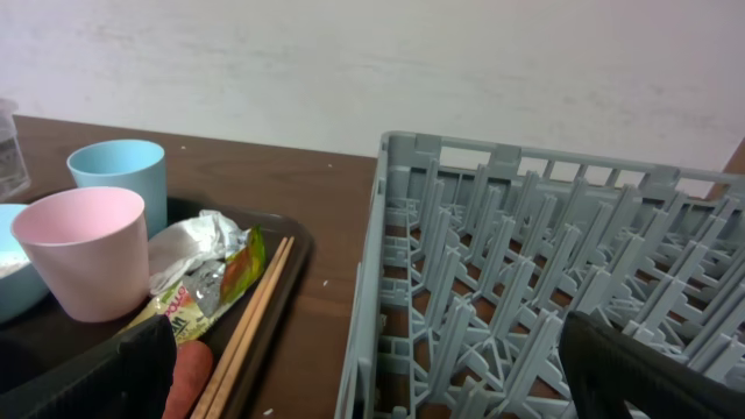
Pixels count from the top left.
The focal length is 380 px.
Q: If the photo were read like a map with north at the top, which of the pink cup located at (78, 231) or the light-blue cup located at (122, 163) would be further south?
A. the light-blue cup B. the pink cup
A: B
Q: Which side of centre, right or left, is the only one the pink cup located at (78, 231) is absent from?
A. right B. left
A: A
